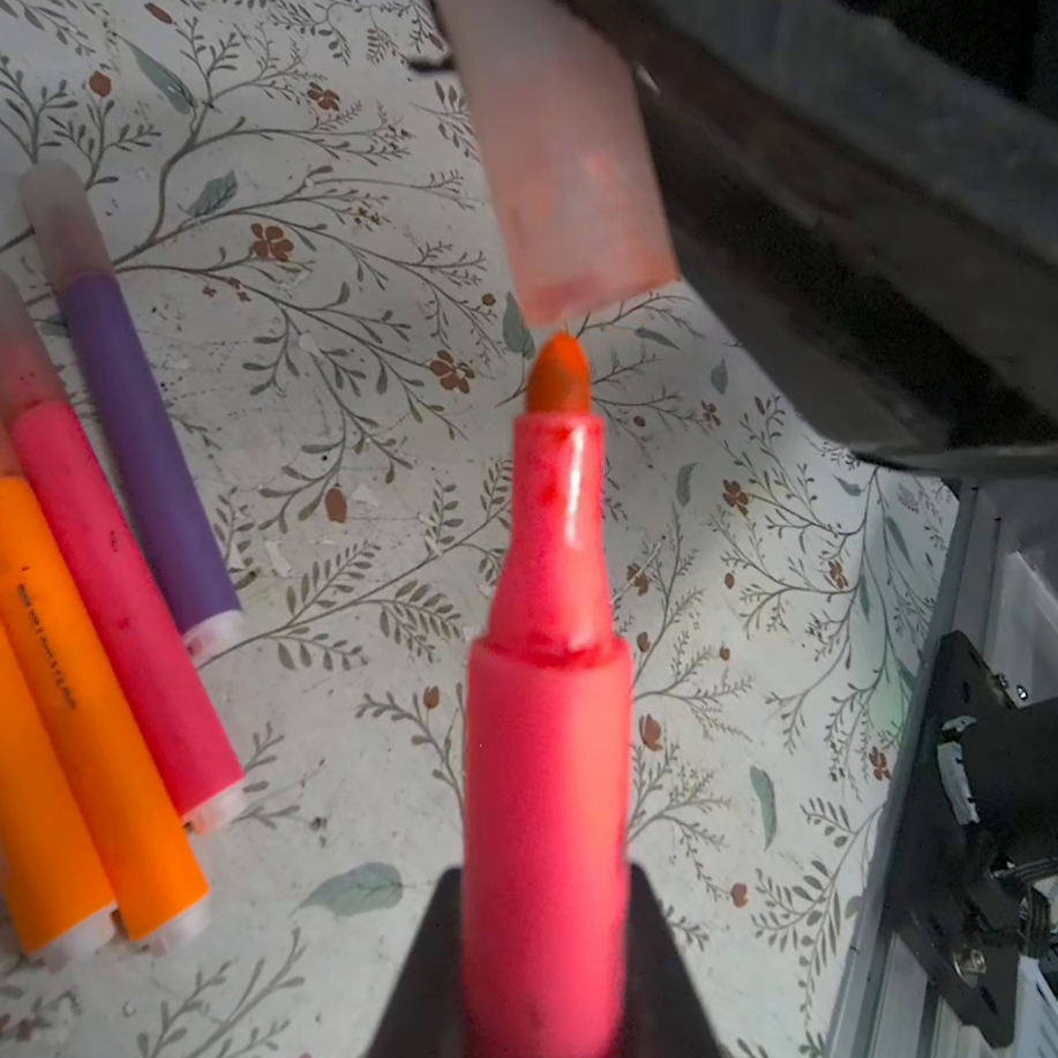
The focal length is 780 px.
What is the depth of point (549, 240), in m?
0.07
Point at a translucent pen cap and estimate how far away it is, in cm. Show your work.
Location: (554, 133)
Edge pixels: (471, 115), (629, 71)
Size in pixels = sqrt((629 - 471)**2 + (115 - 71)**2) = 164 px
Real size ~ 1.4 cm
Depth = focal length * real size / size in pixels = 780 * 1.4 / 164 = 6.7 cm
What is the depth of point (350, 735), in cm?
20.4
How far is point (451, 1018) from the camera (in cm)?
6.6
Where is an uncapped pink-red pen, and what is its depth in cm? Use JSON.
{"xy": [548, 733], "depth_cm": 6.4}
